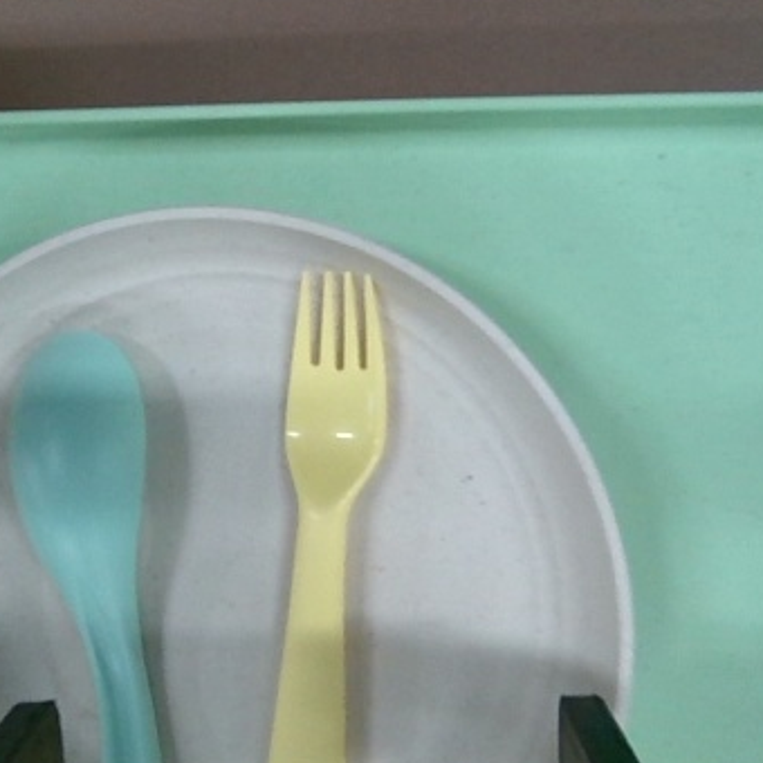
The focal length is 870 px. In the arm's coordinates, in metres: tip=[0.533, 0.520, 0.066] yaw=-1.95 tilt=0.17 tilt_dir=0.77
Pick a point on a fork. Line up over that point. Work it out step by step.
Fork: at (324, 577)
Where the gripper would land: (360, 624)
Error right in the image ~ -0.008 m
Error up in the image ~ 0.013 m
Image right, in the arm's axes = (cos(yaw), sin(yaw)) = (cos(-1.95), sin(-1.95)) = (-0.370, -0.929)
Image up, in the arm's axes = (-sin(yaw), cos(yaw)) = (0.929, -0.370)
Move = error right * image right + error up * image up = -0.008 * (-0.370, -0.929) + 0.013 * (0.929, -0.370) = (0.015, 0.003) m
Goal = tip + move = (0.533, 0.520) + (0.015, 0.003) = (0.548, 0.523) m
Length of the move = sqrt(0.015**2 + 0.003**2) = 0.015 m
Lined up before the move (within 0.02 m)? 0.015 < 0.02, so yes
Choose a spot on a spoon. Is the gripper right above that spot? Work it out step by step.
Spoon: at (97, 510)
Where the gripper would land: (360, 624)
Error right in the image ~ -0.061 m
Error up in the image ~ 0.032 m
Image right, in the arm's axes = (cos(yaw), sin(yaw)) = (cos(-1.95), sin(-1.95)) = (-0.370, -0.929)
Image up, in the arm's axes = (-sin(yaw), cos(yaw)) = (0.929, -0.370)
Move = error right * image right + error up * image up = -0.061 * (-0.370, -0.929) + 0.032 * (0.929, -0.370) = (0.052, 0.045) m
Goal = tip + move = (0.533, 0.520) + (0.052, 0.045) = (0.585, 0.565) m
Length of the move = sqrt(0.052**2 + 0.045**2) = 0.069 m
Lined up (within 0.02 m)? 0.069 >= 0.02, so no
